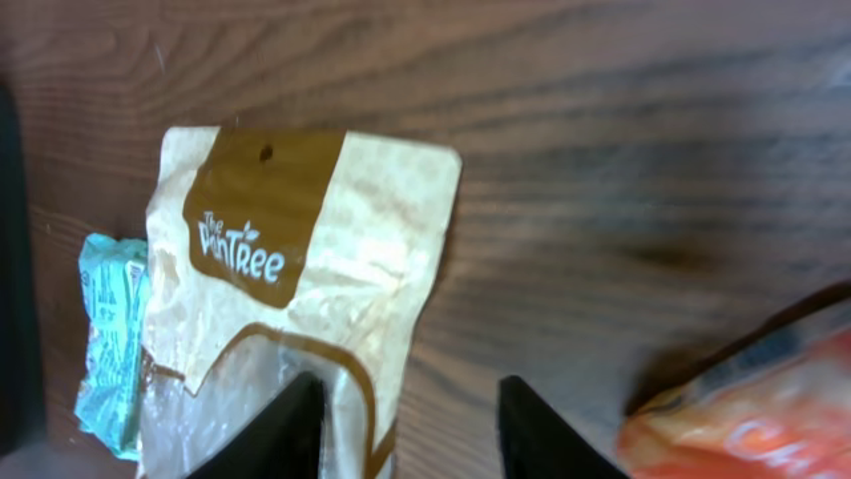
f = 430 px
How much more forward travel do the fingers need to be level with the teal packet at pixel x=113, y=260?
14.6 centimeters.
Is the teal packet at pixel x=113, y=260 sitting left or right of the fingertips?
Left, as far as I can tell.
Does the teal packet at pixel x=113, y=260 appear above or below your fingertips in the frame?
In the frame, the teal packet at pixel x=113, y=260 is above the fingertips.
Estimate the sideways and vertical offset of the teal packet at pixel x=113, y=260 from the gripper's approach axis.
Shift 17.9 centimeters to the left and 4.3 centimeters down.
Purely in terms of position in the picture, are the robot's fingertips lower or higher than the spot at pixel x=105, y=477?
The robot's fingertips are higher in the picture.
